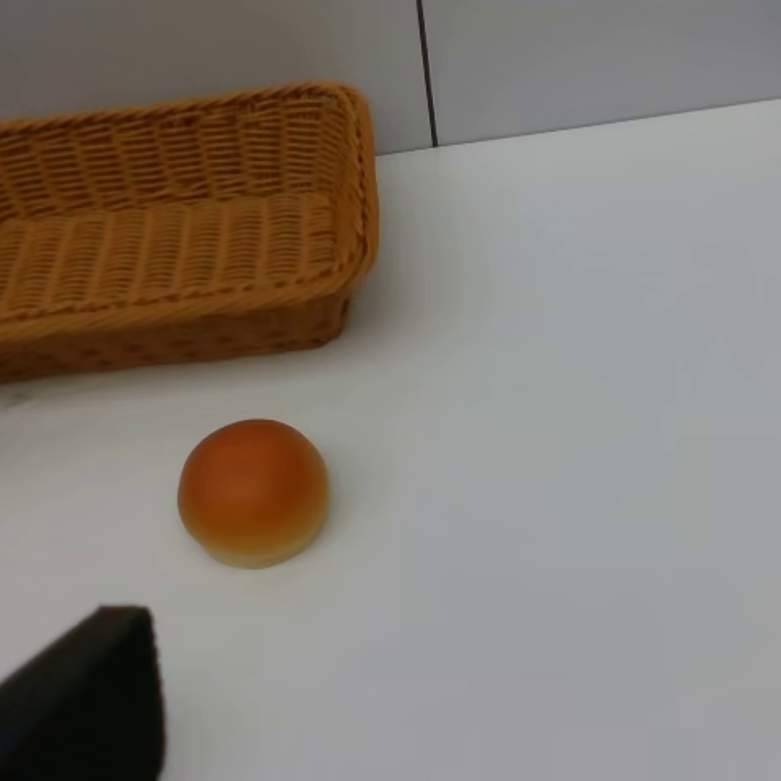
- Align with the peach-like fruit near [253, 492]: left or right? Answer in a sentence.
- I'm going with left.
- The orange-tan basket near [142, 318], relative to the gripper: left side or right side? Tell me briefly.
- Hmm, left.
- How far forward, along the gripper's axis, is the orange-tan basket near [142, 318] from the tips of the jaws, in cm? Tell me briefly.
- Something like 35.7 centimetres.
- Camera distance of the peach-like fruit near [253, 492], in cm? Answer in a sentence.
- It's about 42.2 centimetres away.
